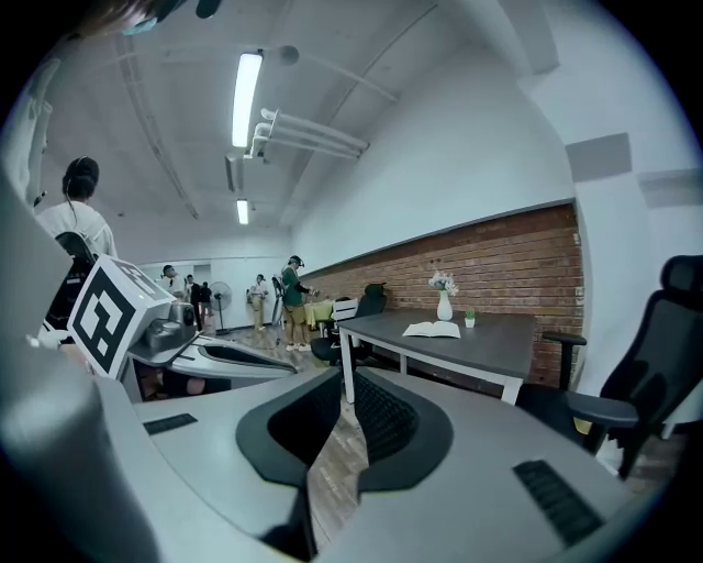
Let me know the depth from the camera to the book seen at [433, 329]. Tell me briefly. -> Close to 0.85 m.
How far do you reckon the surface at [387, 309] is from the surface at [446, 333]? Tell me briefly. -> Straight line: 1.19 m.
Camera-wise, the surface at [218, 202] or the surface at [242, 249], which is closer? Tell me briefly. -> the surface at [218, 202]
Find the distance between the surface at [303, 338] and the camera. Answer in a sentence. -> Its depth is about 2.74 m.
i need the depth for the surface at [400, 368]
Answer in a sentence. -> Its depth is about 1.75 m.
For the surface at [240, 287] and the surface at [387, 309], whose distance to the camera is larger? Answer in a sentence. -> The surface at [240, 287], it's more distant.
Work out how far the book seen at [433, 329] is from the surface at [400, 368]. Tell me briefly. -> Estimated: 1.16 m.
